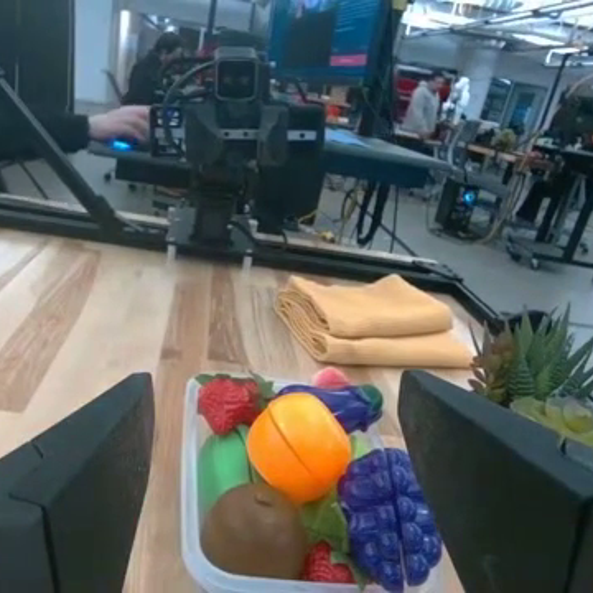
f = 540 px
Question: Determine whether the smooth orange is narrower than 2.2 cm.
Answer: no

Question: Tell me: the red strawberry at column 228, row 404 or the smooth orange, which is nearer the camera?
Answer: the smooth orange

